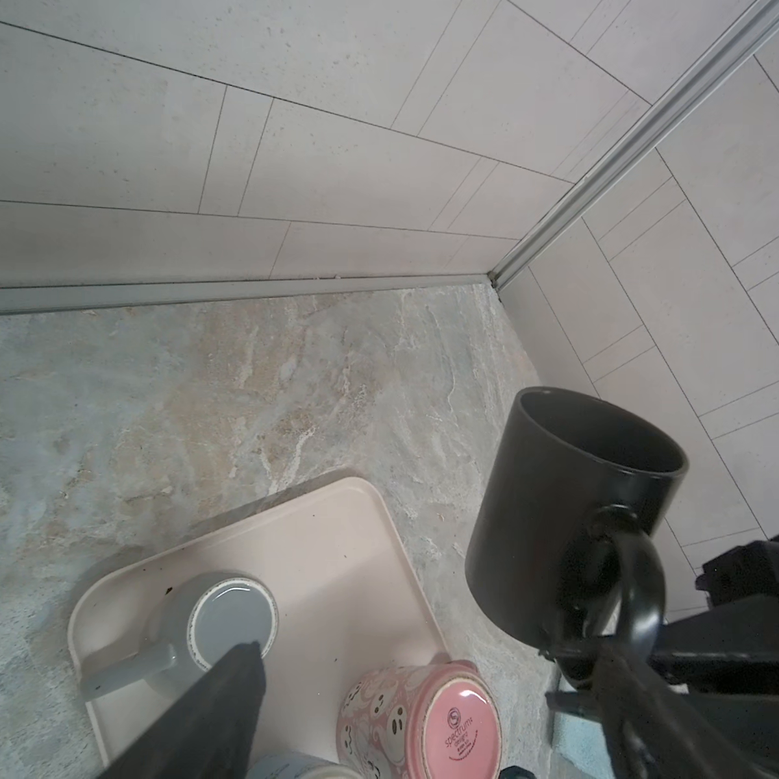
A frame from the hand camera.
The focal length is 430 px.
Query: How much reach is still needed along the approach axis to get level with the black mug near (564, 513) in centimetres? No need to be exact.
Result: approx. 8 centimeters
Query: How far is the black mug near (564, 513) laterally from where the fingertips are in centimetres? No need to be exact.
Result: 6 centimeters to the right
